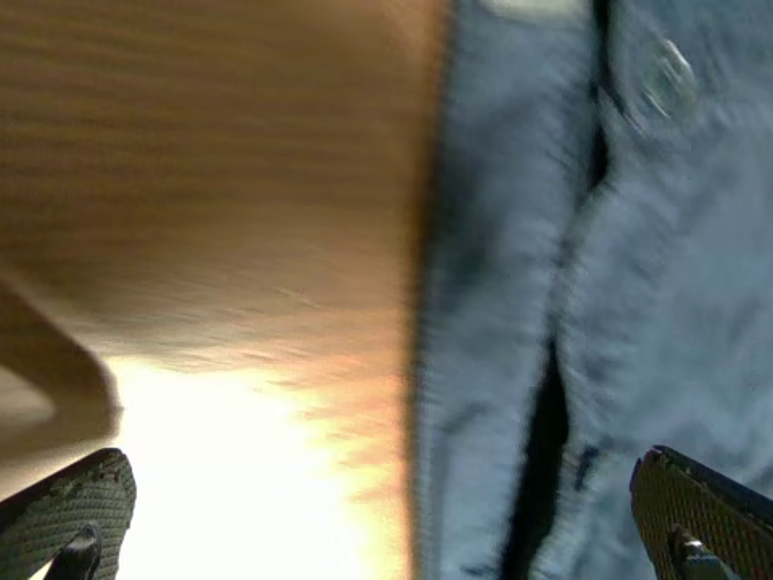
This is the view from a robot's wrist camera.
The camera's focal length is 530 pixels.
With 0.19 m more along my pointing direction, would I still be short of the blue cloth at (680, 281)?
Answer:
No.
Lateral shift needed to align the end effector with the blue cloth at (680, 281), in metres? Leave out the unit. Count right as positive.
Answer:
0.105
